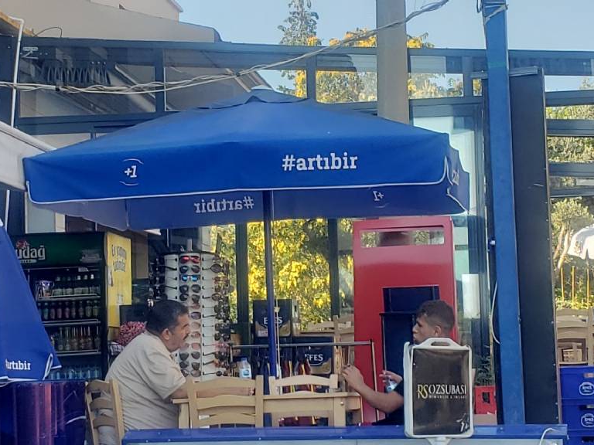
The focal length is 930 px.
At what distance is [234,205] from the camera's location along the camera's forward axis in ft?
22.0

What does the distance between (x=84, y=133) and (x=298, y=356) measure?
3.20 metres

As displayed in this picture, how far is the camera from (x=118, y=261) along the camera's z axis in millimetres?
9040

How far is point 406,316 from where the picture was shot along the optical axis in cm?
735

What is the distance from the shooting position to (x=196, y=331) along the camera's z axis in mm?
9561

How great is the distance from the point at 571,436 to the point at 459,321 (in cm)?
256

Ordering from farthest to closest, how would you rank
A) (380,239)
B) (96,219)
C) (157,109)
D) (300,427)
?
(157,109) → (380,239) → (96,219) → (300,427)

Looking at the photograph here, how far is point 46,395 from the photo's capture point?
4.65 m

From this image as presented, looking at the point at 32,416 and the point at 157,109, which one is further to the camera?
the point at 157,109

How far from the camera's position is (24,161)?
4850 millimetres

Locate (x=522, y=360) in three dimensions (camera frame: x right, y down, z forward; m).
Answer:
(1.17, 0.72, 4.86)

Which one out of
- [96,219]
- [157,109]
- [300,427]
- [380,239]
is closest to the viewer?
[300,427]

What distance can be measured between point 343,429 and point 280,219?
3.09 m

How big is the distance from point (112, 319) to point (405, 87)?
11.8 feet

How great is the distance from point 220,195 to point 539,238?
2.59 metres

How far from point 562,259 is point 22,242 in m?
11.8

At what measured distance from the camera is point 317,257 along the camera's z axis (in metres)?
10.7

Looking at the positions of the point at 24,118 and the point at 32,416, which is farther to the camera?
the point at 24,118

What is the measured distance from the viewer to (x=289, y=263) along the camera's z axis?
10.8 metres

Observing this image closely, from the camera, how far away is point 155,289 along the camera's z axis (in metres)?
9.76

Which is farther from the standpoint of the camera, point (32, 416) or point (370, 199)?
point (370, 199)

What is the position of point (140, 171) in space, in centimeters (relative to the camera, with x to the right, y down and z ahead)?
(-78, -26, 463)

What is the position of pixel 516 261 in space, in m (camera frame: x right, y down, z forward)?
(1.11, 0.20, 4.74)
